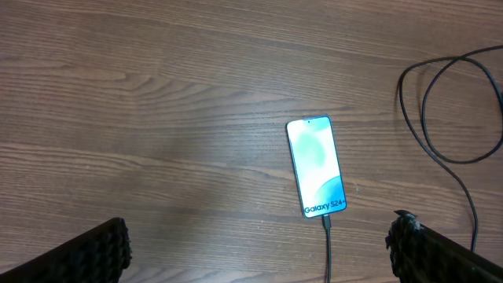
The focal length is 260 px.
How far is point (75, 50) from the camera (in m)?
0.38
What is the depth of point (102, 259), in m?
0.08
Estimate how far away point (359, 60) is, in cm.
44.4
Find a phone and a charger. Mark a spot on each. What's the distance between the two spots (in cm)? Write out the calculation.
Phone: pixel (316, 164), depth ≈ 41.4 cm
Charger: pixel (327, 240), depth ≈ 41.9 cm
Gap across the image ≈ 12.8 cm
Depth gap = 41.9 - 41.4 = 0.5 cm
Straight-line distance = √(gap across the image² + depth gap²) = √(12.8² + 0.5²) = 12.8 cm
